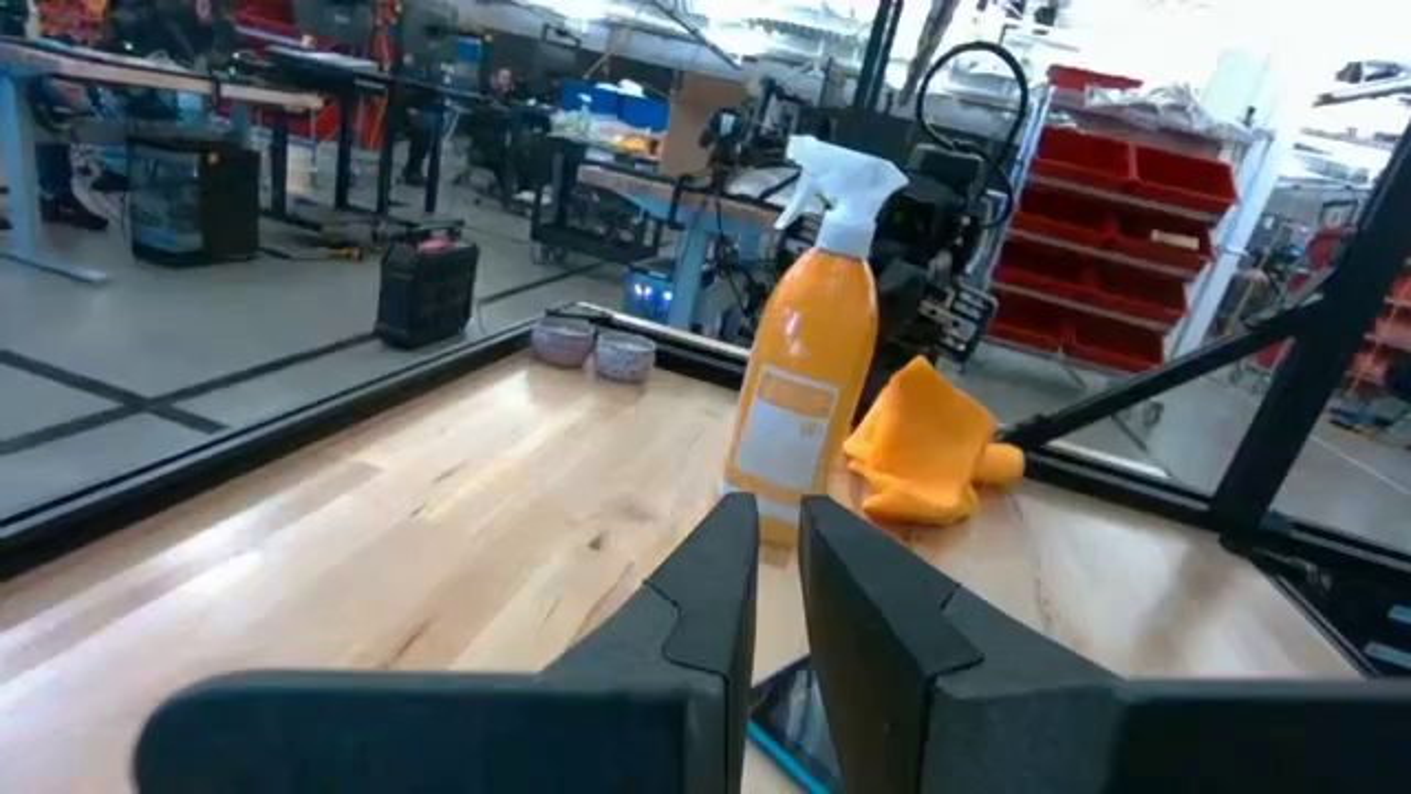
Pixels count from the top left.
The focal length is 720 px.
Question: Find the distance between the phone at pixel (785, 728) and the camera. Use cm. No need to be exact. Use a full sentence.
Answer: From the lens, the phone at pixel (785, 728) is about 34cm away.

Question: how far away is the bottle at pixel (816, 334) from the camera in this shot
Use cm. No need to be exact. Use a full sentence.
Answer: The distance between the lens and the bottle at pixel (816, 334) is 45cm.

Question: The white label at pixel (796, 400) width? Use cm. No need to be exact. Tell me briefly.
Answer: Edge to edge, the white label at pixel (796, 400) spans 5cm.

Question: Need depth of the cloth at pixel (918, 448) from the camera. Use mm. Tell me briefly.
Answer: The cloth at pixel (918, 448) sits 624mm from the camera.

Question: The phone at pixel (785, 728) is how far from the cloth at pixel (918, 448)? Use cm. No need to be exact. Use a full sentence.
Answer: A string stretched from the cloth at pixel (918, 448) to the phone at pixel (785, 728) would measure 34cm.

